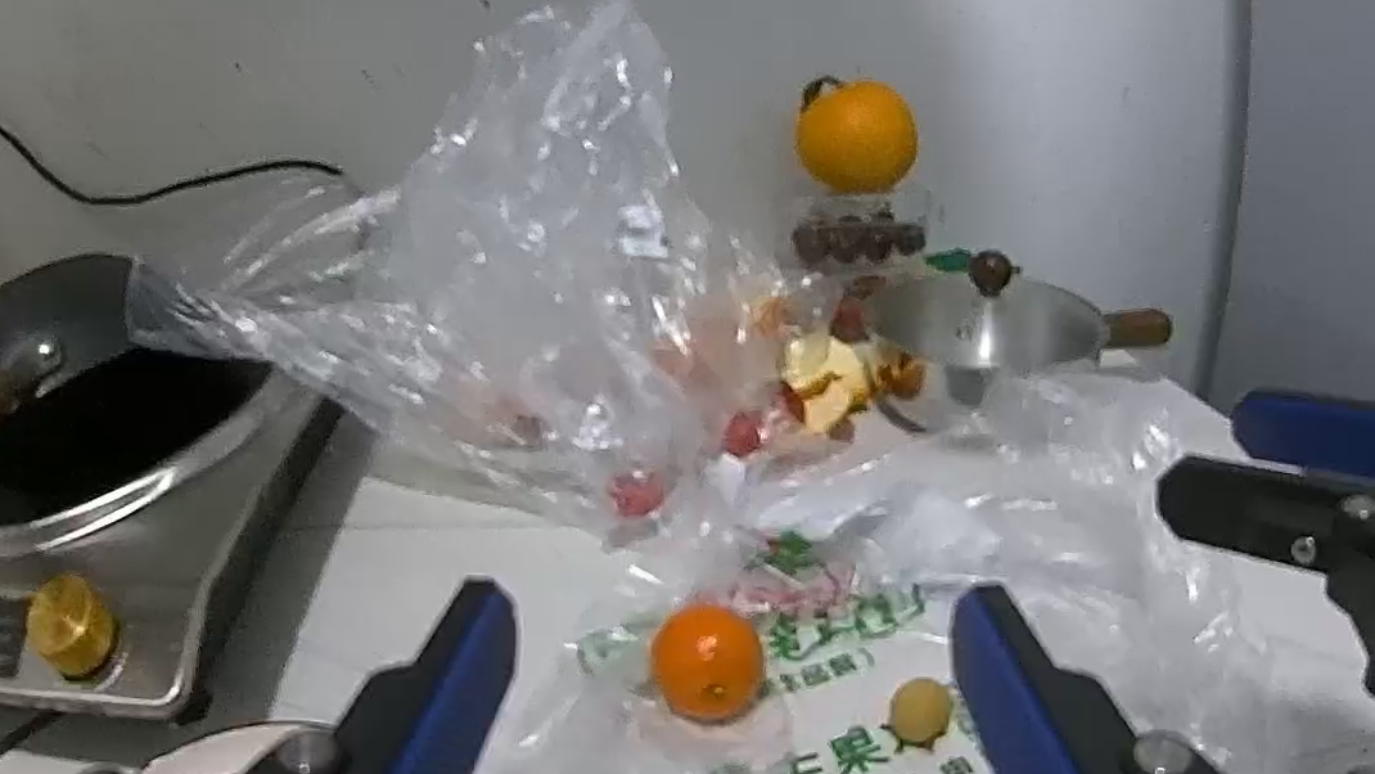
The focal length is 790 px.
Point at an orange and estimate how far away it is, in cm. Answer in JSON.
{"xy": [706, 648], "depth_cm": 28.9}
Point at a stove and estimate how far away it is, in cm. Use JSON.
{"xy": [156, 544], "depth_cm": 28.5}
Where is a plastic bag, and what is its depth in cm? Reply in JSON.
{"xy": [541, 324], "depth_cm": 39.8}
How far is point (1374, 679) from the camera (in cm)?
9.1
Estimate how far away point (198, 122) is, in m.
0.547
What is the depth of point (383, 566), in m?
0.401
